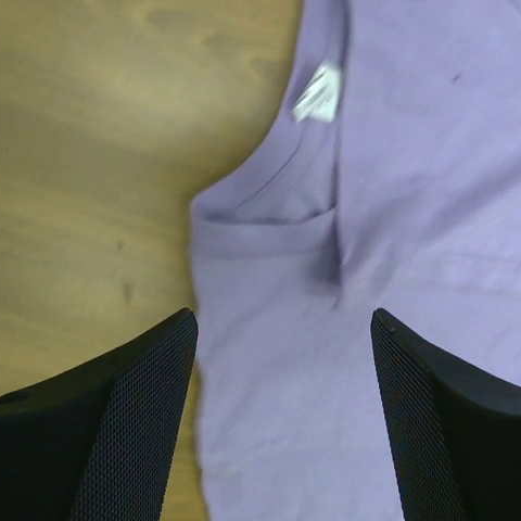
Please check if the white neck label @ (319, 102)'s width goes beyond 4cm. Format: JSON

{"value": false}

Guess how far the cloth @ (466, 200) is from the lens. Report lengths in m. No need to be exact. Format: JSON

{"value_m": 0.25}

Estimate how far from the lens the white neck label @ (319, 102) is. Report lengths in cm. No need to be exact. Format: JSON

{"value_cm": 21}

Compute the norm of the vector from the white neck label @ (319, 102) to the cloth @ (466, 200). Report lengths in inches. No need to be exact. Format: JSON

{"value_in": 4}

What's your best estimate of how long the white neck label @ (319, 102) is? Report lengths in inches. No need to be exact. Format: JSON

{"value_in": 1}

